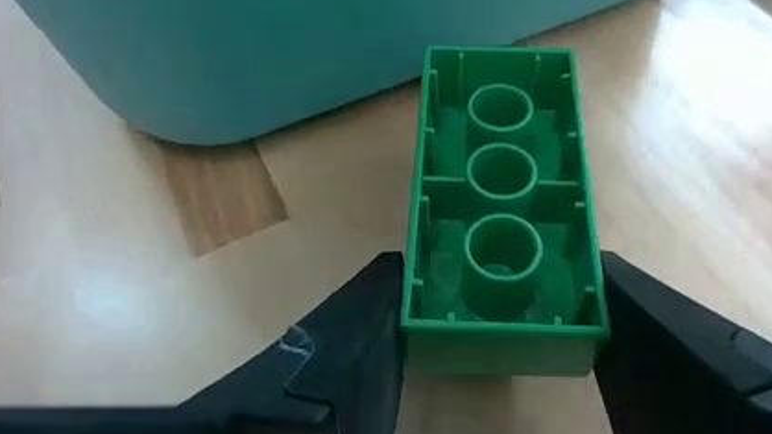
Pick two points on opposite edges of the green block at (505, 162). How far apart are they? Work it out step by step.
Physical span ~ 6.4 cm
Opposite edges: (505, 48), (505, 373)
Span in pixels = 373 - 48 = 325 px
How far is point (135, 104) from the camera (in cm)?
13.1
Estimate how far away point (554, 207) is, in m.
0.108
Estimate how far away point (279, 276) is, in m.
0.129
